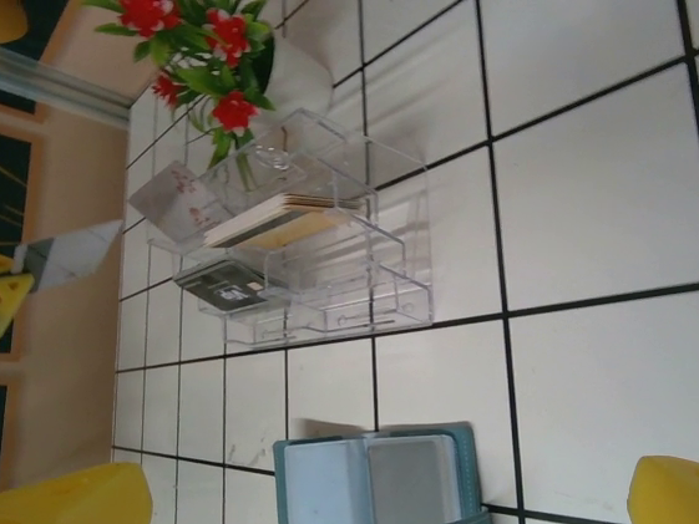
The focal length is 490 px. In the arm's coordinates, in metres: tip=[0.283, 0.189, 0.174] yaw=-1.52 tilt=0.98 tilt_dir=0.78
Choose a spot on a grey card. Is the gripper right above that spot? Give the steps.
Grey card: pixel (410, 504)
Where the gripper would land: (660, 438)
Gap right in the picture: about -0.132 m
Gap up in the picture: about -0.039 m
Picture right, in the arm's axes = (cos(yaw), sin(yaw)) = (cos(-1.52), sin(-1.52)) = (0.051, -0.999)
Picture up, in the arm's axes = (-sin(yaw), cos(yaw)) = (0.999, 0.051)
Move = gap right * picture right + gap up * picture up = -0.132 * (0.051, -0.999) + (-0.039) * (0.999, 0.051) = (-0.046, 0.130) m
Goal = tip + move = (0.283, 0.189) + (-0.046, 0.130) = (0.237, 0.319) m
Distance to move = sqrt((-0.046)^2 + 0.130^2) = 0.138 m
Lined up (within 0.02 m)? 0.138 >= 0.02, so no
